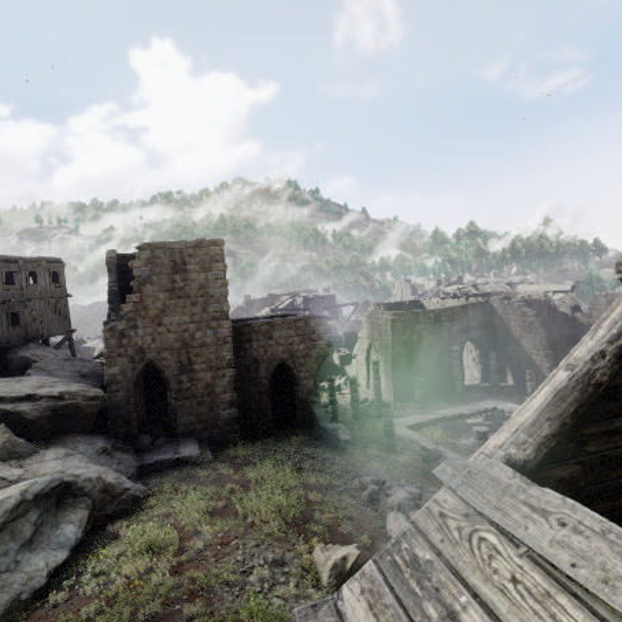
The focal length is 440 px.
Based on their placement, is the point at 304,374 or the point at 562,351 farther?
the point at 562,351

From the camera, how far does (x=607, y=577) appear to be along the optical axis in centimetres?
270

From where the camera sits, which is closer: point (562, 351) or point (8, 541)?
point (8, 541)

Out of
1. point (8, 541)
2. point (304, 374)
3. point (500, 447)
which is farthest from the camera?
point (304, 374)

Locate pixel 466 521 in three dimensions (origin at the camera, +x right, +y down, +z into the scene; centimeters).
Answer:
(125, 168, 374)

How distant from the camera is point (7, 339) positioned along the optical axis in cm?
2878

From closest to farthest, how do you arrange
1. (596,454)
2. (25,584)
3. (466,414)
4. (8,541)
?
(596,454) < (25,584) < (8,541) < (466,414)

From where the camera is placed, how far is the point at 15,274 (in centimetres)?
2978

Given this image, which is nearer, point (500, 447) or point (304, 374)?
point (500, 447)

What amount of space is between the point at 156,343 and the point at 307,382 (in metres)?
8.63

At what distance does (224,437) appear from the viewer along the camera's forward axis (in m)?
22.9

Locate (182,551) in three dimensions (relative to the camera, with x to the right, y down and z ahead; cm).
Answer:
(-348, 645, 1247)

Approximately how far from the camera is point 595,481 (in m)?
4.63

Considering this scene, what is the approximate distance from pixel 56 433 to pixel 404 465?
50.9 ft

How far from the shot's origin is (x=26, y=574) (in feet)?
37.2

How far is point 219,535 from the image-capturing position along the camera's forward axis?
1305 cm

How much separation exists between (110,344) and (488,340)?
99.7 feet

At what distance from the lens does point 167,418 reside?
23698mm

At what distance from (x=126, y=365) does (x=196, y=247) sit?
6.58m

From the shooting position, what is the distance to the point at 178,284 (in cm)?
2174

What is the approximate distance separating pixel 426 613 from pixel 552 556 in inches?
38.7

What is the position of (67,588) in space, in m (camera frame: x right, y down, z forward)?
(-5.80, 6.55, 11.02)

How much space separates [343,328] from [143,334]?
3310 cm
